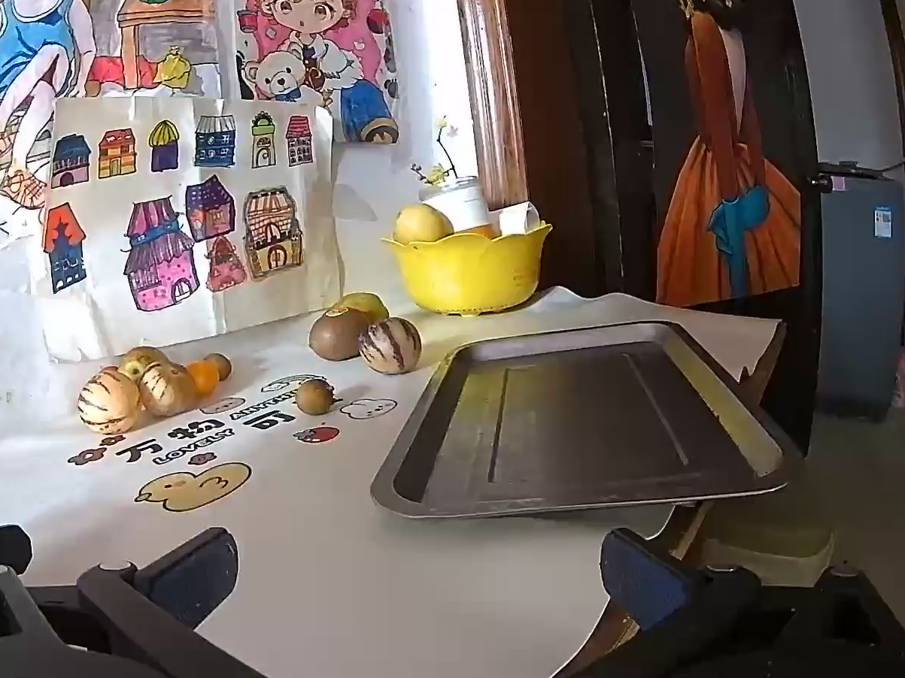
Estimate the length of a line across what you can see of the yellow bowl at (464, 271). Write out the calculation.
True span: about 16.4 cm
Edges: (403, 279), (540, 265)
Span in the image = sqrt((540 - 403)^2 + (279 - 265)^2) = 138 px
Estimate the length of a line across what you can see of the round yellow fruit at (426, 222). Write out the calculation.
True span: about 6.1 cm
Edges: (395, 226), (449, 220)
Span in the image = sqrt((449 - 395)^2 + (226 - 220)^2) = 54 px
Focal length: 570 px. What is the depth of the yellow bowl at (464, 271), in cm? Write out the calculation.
Depth = focal length * true span / span in the image = 570 * 16.4 / 138 = 67.7 cm
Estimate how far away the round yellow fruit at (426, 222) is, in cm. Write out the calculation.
Depth = focal length * true span / span in the image = 570 * 6.1 / 54 = 64.4 cm
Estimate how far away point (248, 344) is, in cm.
60.2
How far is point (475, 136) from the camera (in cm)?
73.9
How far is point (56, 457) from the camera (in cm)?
36.5
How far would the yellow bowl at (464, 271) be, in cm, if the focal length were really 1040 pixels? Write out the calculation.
Depth = focal length * true span / span in the image = 1040 * 16.4 / 138 = 123.6 cm
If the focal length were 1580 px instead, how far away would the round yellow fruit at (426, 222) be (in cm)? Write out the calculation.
Depth = focal length * true span / span in the image = 1580 * 6.1 / 54 = 178.5 cm
